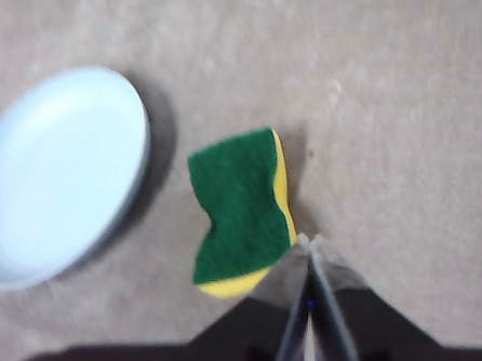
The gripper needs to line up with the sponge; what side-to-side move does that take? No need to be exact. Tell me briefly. 5 cm left or so.
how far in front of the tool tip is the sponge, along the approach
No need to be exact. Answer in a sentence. The sponge is 18 cm ahead.
